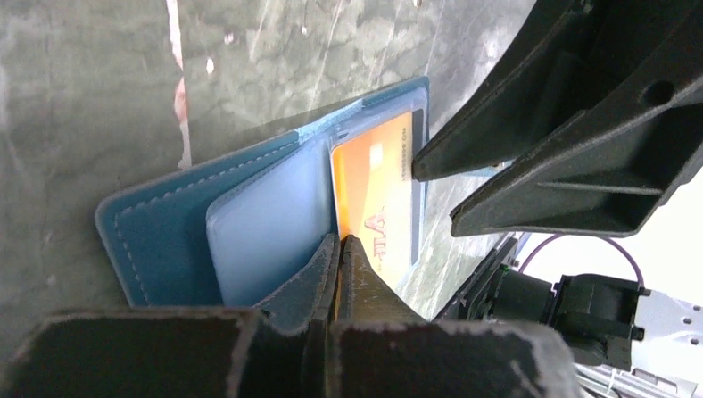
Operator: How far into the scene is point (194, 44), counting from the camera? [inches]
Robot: 3.6
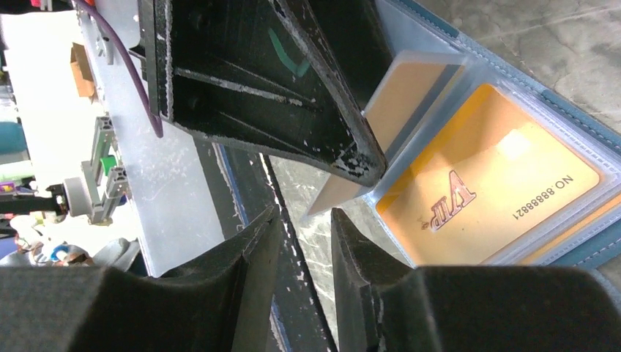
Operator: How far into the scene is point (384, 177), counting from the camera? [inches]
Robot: 6.7
